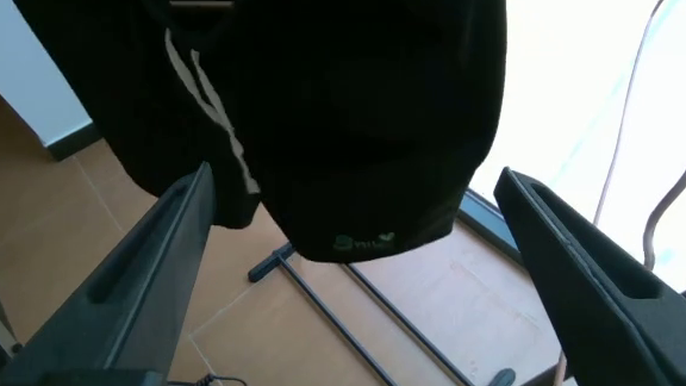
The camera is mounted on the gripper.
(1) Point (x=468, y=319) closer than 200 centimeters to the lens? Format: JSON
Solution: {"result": true}
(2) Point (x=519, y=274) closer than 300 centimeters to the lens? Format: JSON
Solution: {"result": true}
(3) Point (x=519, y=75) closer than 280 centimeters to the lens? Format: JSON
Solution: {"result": true}
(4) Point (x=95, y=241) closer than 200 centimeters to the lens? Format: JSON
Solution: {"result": true}
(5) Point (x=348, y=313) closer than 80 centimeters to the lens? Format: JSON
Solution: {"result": false}
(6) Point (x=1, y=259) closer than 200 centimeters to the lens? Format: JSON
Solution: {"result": true}
